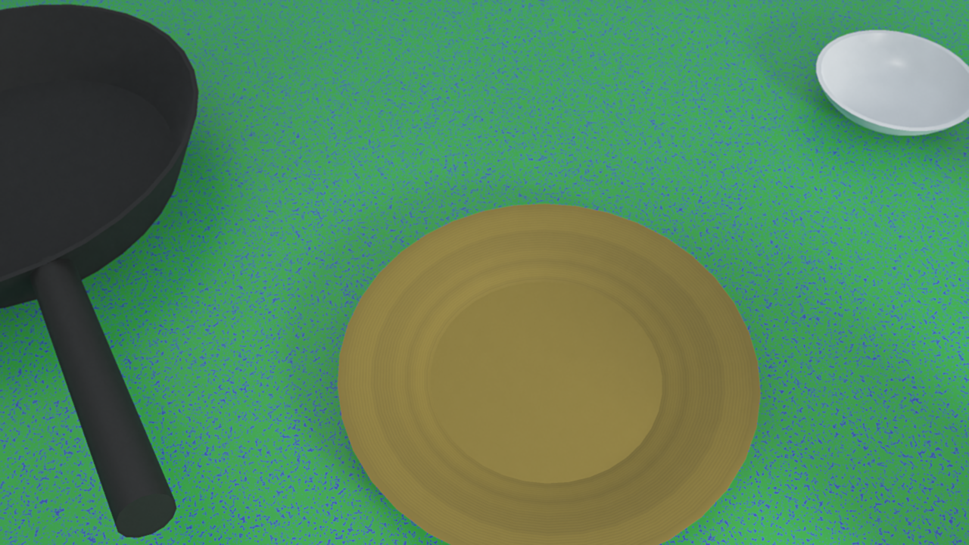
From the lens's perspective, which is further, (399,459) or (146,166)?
(146,166)

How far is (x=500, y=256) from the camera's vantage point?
450 millimetres

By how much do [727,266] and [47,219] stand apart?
390 mm

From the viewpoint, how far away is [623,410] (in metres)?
0.398

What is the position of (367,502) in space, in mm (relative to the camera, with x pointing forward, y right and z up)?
(377, -53, -105)

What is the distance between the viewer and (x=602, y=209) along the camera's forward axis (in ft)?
1.583

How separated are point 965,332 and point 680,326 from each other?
14.7 cm

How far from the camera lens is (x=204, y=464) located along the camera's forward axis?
391 millimetres

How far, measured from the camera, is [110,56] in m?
0.549

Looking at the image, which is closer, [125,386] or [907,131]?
[125,386]

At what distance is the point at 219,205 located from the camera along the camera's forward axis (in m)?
0.492

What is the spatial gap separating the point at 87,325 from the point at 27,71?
0.271 metres

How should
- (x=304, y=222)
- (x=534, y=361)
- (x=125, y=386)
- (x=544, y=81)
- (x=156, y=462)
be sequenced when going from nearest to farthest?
(x=156, y=462) < (x=125, y=386) < (x=534, y=361) < (x=304, y=222) < (x=544, y=81)

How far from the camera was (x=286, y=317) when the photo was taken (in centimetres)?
44.1

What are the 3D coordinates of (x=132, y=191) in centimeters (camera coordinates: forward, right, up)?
(49.6, -21.1, 4.9)

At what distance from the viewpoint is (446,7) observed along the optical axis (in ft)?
1.992

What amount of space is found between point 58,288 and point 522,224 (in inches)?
9.25

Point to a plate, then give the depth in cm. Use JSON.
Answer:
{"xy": [549, 381], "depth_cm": 40.9}
